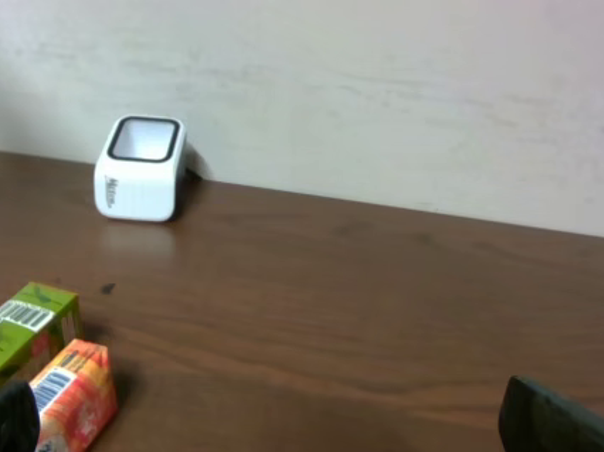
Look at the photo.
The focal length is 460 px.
| fingertips → the orange plastic-wrapped packet at <73, 387> (mm) | 181 |
